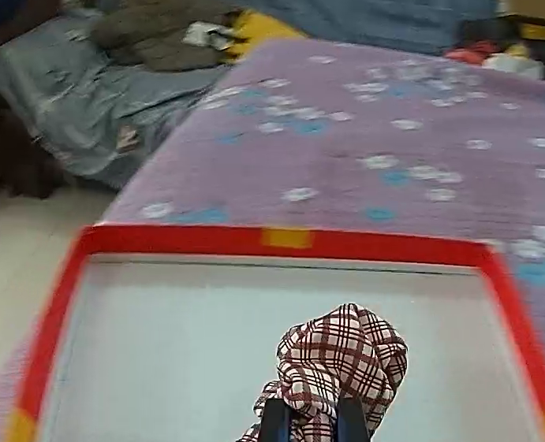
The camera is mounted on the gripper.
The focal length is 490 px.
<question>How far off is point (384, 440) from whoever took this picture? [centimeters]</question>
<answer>21.1 cm.</answer>
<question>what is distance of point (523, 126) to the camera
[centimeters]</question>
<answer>51.0 cm.</answer>
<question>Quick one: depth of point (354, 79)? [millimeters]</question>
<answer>568 mm.</answer>
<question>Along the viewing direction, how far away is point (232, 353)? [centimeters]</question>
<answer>24.6 cm.</answer>
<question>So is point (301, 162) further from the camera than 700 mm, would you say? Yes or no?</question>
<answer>No.</answer>
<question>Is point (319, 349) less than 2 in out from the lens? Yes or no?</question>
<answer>No.</answer>
